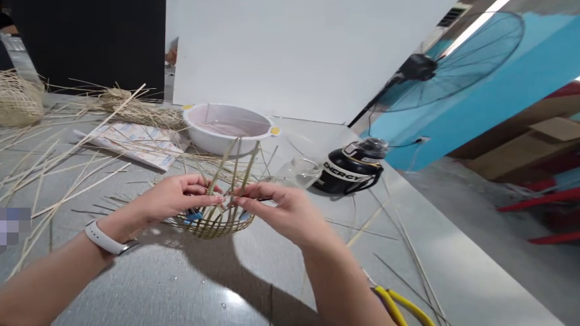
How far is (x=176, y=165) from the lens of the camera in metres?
0.485

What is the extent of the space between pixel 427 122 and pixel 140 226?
277.2 centimetres

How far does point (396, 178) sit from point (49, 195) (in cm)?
98.2

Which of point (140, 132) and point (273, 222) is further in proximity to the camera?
point (140, 132)

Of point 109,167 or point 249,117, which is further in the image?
point 249,117

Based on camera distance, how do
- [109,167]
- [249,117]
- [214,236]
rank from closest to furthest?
[214,236] → [109,167] → [249,117]

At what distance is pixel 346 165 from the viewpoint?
595 mm

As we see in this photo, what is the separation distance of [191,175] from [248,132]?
499mm

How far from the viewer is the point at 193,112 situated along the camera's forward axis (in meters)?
0.652

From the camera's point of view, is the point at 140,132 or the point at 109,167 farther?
the point at 140,132

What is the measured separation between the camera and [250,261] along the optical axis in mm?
367

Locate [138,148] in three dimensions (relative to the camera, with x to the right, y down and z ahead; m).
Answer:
(-0.404, -0.062, 0.485)

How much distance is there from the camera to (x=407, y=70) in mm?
2017

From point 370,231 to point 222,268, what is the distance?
376 mm

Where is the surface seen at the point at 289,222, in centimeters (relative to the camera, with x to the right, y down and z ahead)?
(-0.1, 8.5, 24.5)

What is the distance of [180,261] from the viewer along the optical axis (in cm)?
30.2

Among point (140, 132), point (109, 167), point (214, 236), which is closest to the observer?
point (214, 236)

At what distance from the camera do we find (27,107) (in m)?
0.348

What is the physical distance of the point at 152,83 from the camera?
25.84 inches

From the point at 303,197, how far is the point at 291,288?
0.242 meters

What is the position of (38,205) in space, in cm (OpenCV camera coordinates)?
(-45.4, 10.3, 24.0)

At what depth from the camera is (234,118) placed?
0.706 m

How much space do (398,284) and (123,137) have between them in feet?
2.537
